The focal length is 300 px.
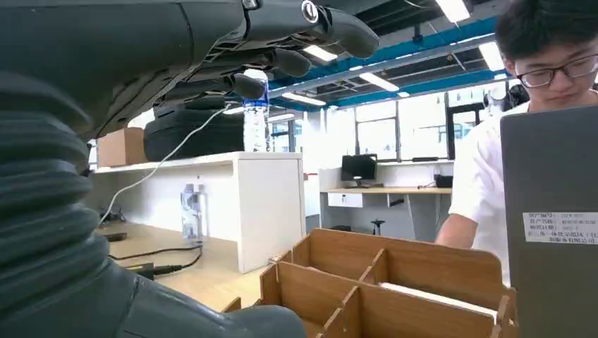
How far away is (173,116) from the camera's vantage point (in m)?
0.701
